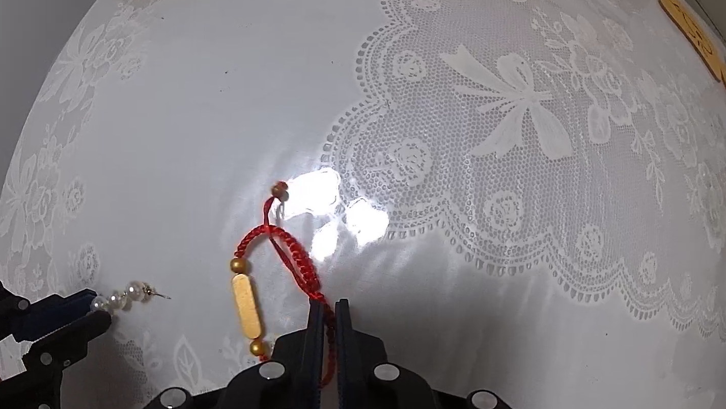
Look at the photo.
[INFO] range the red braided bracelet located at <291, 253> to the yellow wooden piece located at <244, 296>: 2.9 cm.
